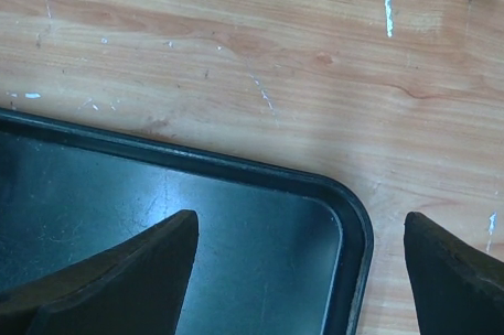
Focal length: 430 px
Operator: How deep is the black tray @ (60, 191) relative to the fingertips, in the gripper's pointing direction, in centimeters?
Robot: 7.2cm
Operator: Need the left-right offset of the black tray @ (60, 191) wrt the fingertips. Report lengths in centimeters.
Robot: Left 14.8cm
